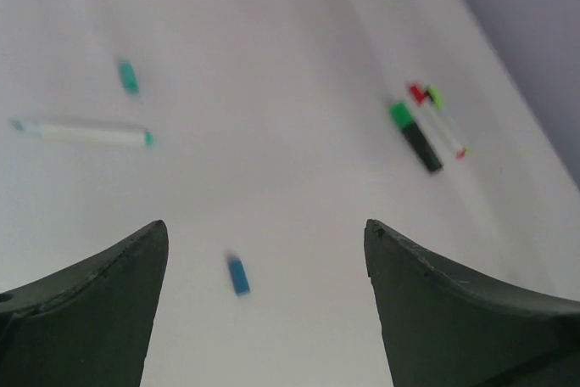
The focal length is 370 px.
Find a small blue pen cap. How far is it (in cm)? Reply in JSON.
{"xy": [239, 279], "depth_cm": 32.7}
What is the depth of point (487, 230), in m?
0.475
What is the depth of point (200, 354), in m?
0.296
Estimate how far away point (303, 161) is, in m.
0.406
